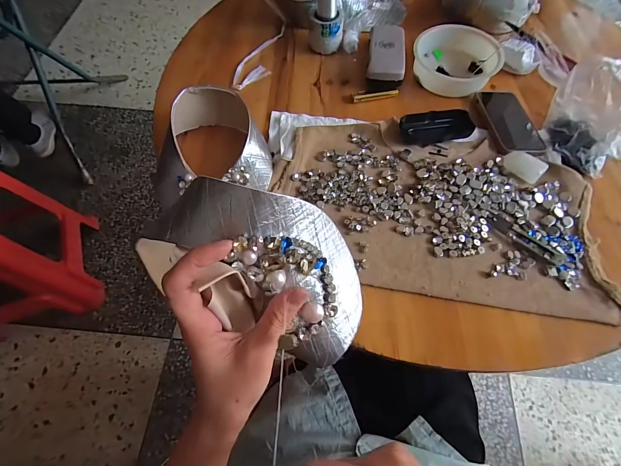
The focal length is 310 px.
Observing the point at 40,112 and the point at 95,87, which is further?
the point at 95,87

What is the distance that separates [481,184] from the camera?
449mm

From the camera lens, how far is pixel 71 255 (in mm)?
1024

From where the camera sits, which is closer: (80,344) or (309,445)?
(309,445)

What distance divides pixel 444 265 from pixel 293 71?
0.434m

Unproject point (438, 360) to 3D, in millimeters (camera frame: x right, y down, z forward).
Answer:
(144, 143, 353)

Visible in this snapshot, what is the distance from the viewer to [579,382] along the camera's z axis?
983 mm

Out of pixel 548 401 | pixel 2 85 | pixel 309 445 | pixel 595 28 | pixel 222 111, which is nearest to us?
pixel 309 445

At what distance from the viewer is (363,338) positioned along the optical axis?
1.198 ft

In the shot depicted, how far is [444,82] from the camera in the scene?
21.76 inches

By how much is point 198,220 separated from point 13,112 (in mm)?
1356

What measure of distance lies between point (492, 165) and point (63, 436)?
4.251 feet

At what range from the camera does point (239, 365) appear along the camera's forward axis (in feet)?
0.687

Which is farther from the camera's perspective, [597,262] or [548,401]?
[548,401]

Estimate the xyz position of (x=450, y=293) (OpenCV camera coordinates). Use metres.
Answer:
(0.170, 0.073, 0.382)

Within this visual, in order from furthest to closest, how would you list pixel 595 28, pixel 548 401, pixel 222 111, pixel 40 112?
pixel 40 112 > pixel 548 401 > pixel 595 28 > pixel 222 111

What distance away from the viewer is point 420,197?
0.443 meters

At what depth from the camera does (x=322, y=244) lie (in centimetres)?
25.2

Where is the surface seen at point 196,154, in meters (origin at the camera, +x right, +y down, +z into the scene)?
(-0.176, -0.121, 0.483)

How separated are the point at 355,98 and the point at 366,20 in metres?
0.219

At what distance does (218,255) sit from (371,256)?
24.8cm

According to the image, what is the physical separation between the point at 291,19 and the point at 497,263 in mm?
594

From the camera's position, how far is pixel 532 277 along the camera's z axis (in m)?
0.391
